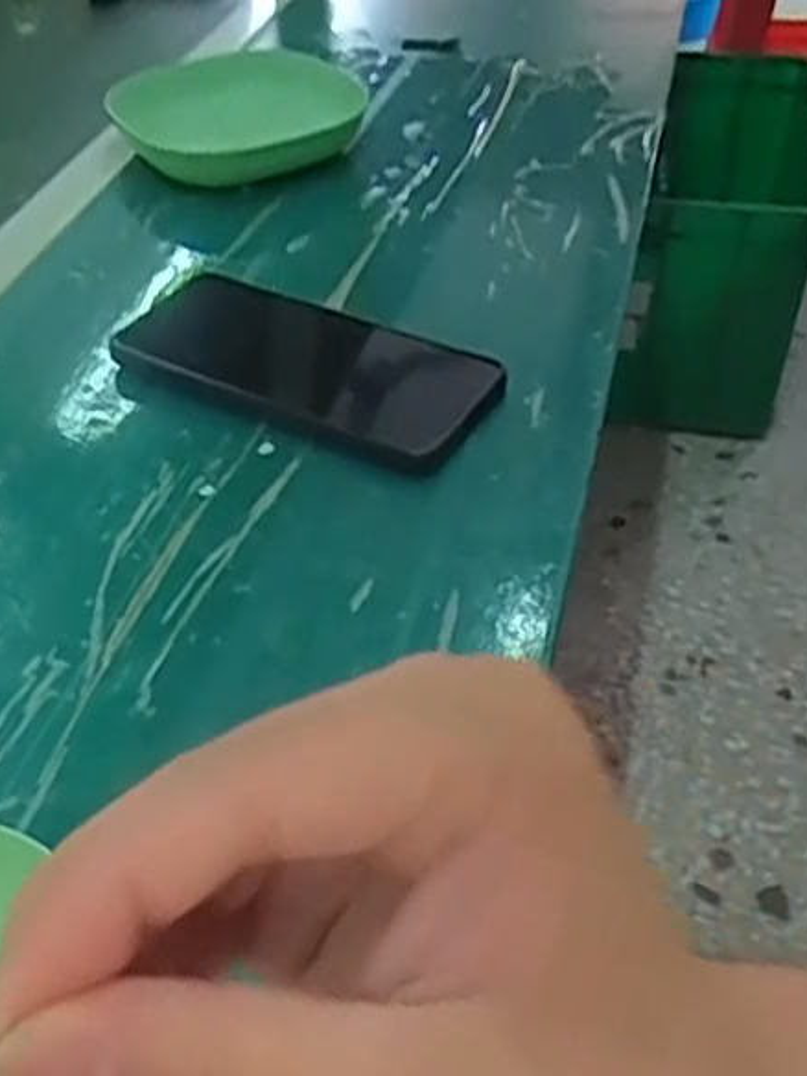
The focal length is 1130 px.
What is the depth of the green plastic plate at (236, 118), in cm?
68.8
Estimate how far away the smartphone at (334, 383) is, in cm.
49.7
